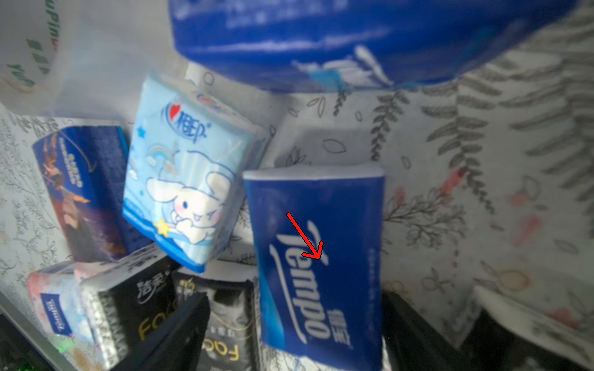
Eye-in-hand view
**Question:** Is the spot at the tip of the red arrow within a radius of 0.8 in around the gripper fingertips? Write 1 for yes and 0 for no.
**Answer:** 0

